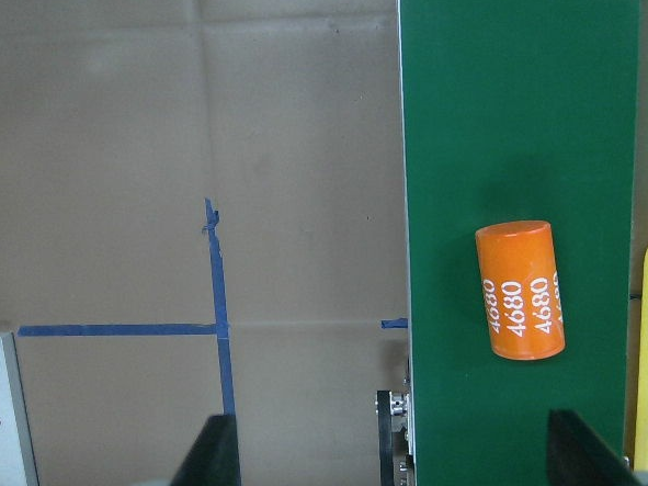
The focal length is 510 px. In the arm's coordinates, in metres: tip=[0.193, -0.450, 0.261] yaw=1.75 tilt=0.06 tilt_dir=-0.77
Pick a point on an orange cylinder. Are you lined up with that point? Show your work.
Orange cylinder: at (516, 250)
Where the gripper would land: (382, 270)
Gap right in the image ≈ 0.080 m
Gap up in the image ≈ 0.031 m
Image right, in the arm's axes = (cos(yaw), sin(yaw)) = (cos(1.75), sin(1.75)) = (-0.178, 0.984)
Image up, in the arm's axes = (-sin(yaw), cos(yaw)) = (-0.984, -0.178)
Move = gap right × image right + gap up × image up = 0.080 × (-0.178, 0.984) + 0.031 × (-0.984, -0.178) = (-0.045, 0.073) m
Goal = tip + move = (0.193, -0.450) + (-0.045, 0.073) = (0.148, -0.377) m
Length of the move = √((-0.045)² + 0.073²) = 0.086 m
Lined up (within 0.02 m)? 0.086 ≥ 0.02, so no
